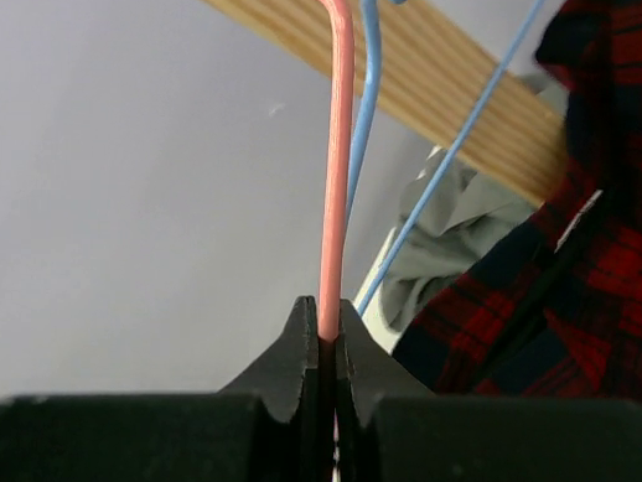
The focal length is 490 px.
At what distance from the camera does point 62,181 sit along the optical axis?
0.63 meters

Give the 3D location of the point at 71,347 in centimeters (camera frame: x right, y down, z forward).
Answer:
(-35.1, 15.0, 68.5)

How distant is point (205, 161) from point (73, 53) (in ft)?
0.69

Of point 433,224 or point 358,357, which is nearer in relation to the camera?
point 358,357

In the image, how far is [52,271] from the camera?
649 millimetres

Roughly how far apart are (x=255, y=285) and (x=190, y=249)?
0.13m

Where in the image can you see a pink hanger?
(335, 190)

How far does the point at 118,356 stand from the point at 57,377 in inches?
3.24

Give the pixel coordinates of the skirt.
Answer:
(638, 252)

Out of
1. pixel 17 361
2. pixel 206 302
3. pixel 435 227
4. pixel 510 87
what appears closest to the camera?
pixel 510 87

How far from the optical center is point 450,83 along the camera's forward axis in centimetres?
23.6

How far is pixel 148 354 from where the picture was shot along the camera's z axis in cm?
74.3

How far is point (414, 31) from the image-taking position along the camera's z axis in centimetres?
21.8

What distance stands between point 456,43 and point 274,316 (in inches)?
26.13

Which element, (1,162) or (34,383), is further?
(34,383)

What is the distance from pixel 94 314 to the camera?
2.263 ft

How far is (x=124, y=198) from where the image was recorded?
0.67 metres

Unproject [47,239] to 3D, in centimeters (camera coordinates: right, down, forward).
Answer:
(-35.6, -0.2, 63.6)

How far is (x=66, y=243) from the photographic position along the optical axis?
0.65m

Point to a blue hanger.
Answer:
(465, 128)
